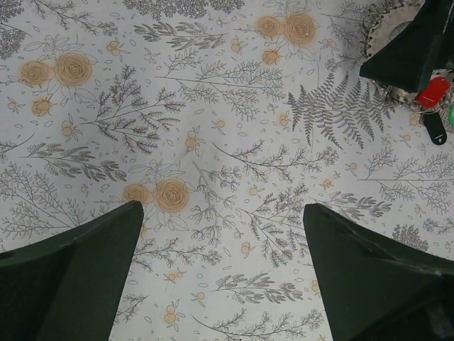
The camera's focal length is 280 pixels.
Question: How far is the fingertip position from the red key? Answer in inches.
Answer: 14.0

